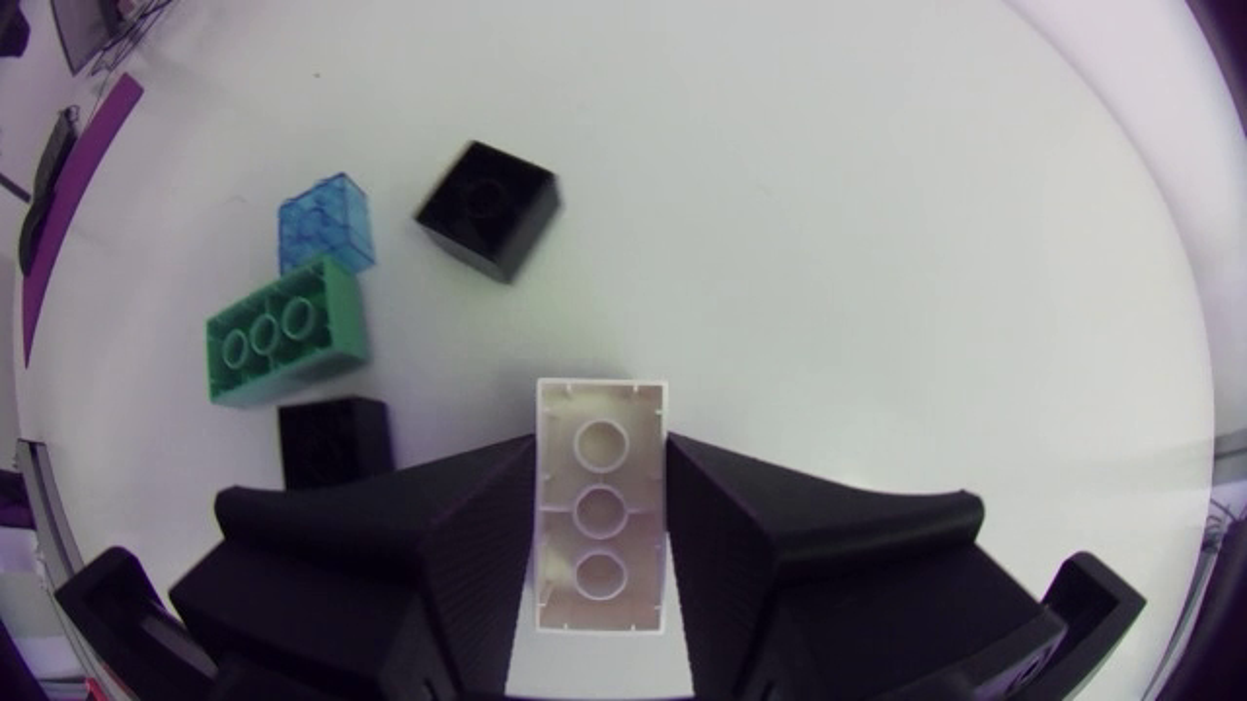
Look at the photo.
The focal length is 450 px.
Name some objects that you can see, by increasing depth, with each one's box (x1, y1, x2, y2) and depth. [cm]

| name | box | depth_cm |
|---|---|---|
| black toy brick | [279, 397, 394, 491] | 10.2 |
| green toy brick | [207, 257, 368, 407] | 11.7 |
| black toy brick | [415, 142, 559, 282] | 12.0 |
| clear blue toy brick | [279, 173, 374, 275] | 12.4 |

